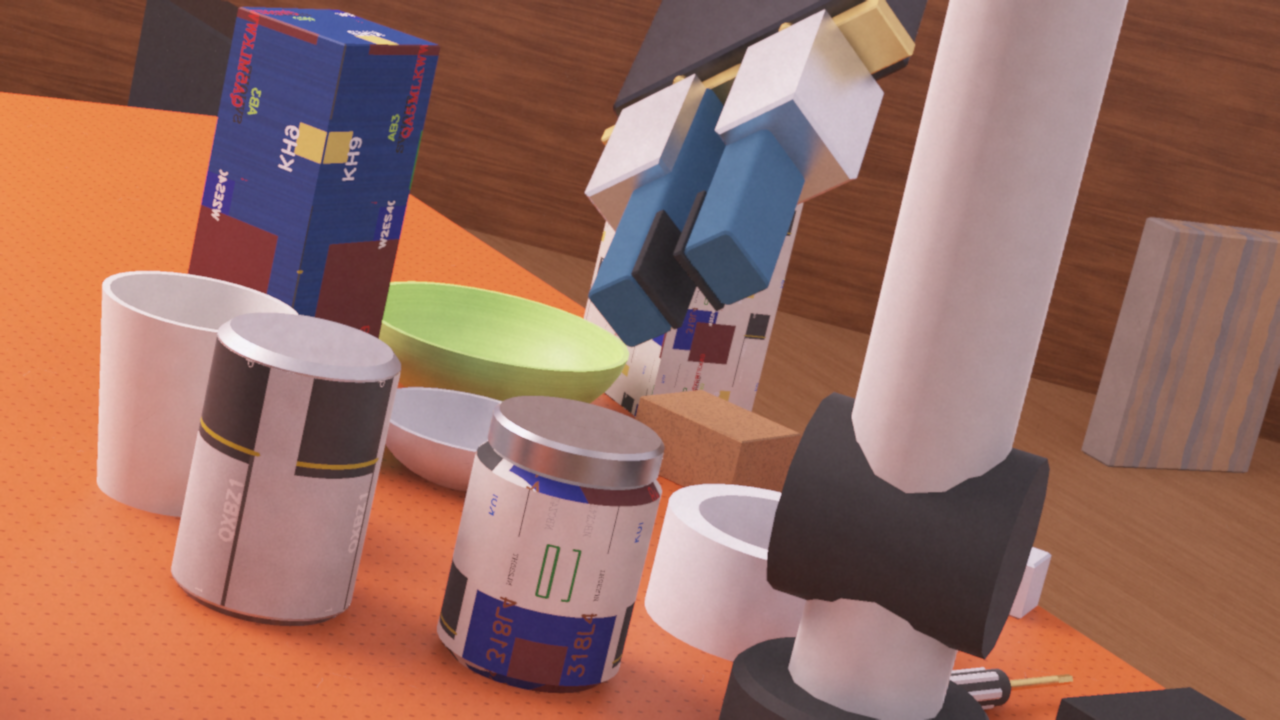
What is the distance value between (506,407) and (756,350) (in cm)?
43.2

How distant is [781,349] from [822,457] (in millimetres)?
3499

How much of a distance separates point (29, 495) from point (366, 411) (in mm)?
183

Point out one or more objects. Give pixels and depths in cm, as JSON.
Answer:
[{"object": "cup", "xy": [159, 379], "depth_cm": 114.9}, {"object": "box", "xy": [314, 161], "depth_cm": 125.0}]

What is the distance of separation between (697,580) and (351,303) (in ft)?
0.808

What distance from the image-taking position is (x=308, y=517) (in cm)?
106.7

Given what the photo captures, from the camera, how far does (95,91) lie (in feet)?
16.105

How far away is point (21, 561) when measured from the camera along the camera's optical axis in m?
1.085

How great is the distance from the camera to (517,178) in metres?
4.812

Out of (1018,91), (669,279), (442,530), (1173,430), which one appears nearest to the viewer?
(669,279)

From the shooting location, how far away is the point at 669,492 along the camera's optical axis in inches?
54.01

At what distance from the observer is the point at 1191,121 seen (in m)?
4.593

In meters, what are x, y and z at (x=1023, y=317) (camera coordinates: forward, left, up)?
(0.991, -0.140, 0.015)

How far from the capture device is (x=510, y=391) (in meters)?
1.378

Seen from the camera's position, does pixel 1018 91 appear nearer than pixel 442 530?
Yes

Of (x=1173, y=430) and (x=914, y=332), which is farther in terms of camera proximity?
(x=1173, y=430)

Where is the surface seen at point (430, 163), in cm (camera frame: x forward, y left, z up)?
(483.2, 37.2, 34.9)

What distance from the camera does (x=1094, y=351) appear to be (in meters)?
4.705
